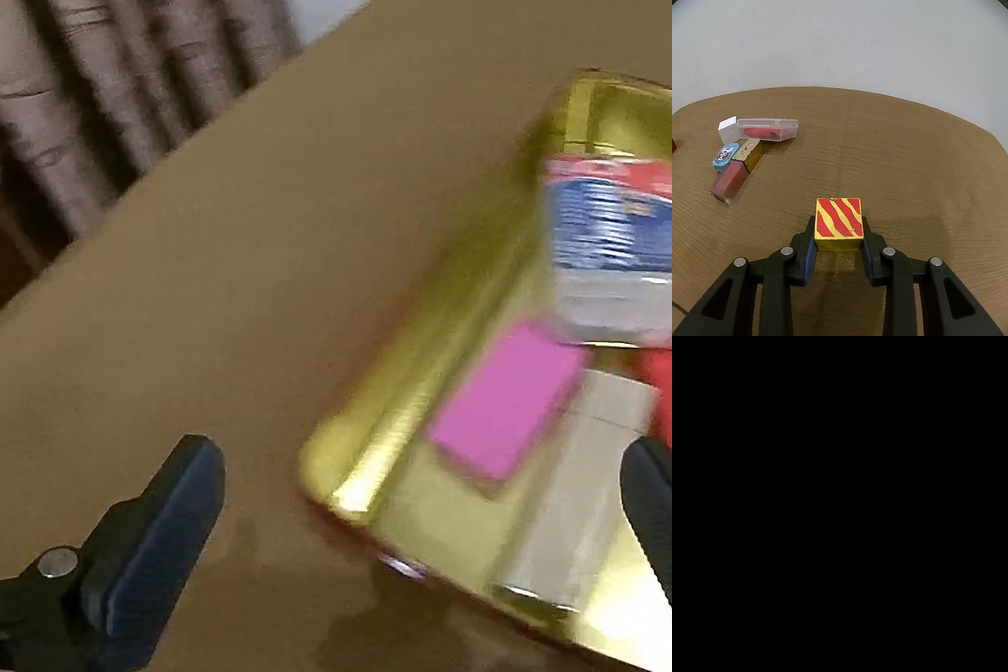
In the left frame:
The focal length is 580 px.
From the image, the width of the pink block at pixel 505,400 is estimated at 3 centimeters.
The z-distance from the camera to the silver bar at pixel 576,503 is 16 centimeters.
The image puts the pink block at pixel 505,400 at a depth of 19 centimeters.
